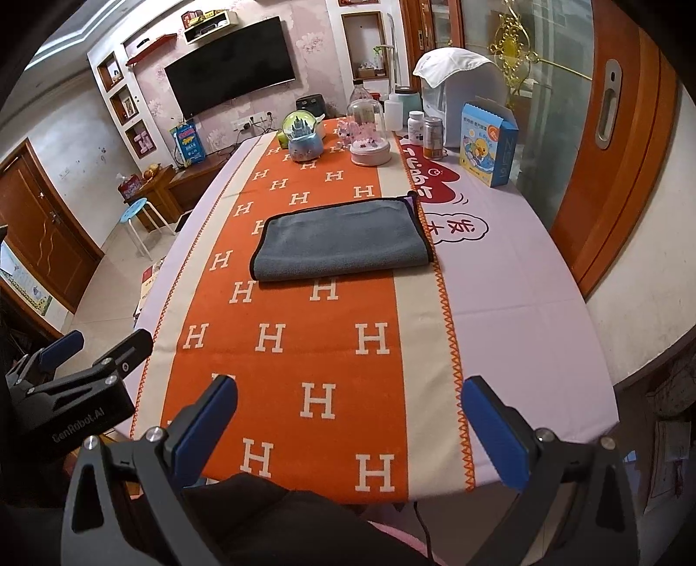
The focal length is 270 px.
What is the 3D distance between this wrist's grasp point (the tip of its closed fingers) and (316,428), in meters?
0.214

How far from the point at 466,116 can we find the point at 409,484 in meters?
0.699

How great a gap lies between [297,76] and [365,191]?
1975mm

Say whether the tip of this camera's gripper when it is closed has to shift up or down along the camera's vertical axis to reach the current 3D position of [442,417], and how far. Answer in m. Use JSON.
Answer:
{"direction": "down", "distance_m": 0.105}

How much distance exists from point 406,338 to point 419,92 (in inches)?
34.65

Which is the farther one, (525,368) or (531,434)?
(525,368)

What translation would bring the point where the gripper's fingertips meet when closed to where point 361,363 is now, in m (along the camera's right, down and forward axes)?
(0.015, 0.048, 0.211)

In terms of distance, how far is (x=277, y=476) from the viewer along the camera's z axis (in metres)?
0.267

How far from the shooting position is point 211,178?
198.3 centimetres

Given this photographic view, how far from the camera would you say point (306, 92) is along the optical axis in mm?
1734

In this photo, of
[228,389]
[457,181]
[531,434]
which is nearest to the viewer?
[531,434]

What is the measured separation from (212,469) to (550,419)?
1.499ft

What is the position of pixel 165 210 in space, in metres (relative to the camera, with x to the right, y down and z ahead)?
(-1.803, -0.870, 2.046)

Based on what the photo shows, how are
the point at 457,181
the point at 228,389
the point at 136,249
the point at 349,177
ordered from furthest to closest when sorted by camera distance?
1. the point at 136,249
2. the point at 349,177
3. the point at 457,181
4. the point at 228,389

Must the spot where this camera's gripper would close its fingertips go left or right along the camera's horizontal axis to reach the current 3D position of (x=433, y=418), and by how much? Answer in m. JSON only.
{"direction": "right", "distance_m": 0.099}

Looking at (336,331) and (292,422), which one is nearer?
(292,422)

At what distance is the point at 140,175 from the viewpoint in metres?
2.028

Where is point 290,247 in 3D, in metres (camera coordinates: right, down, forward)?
(-0.107, -0.095, 0.472)

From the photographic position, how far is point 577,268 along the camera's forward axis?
0.354 m

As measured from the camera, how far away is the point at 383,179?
1.905ft

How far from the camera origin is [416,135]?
2.145ft

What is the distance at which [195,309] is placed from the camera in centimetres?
44.3

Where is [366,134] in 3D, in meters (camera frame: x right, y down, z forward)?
(0.044, -0.420, 0.586)

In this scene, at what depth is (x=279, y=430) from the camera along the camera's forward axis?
30.3 cm

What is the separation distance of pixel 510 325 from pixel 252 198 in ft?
2.106

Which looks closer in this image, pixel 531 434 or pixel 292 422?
pixel 531 434

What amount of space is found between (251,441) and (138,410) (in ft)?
0.829
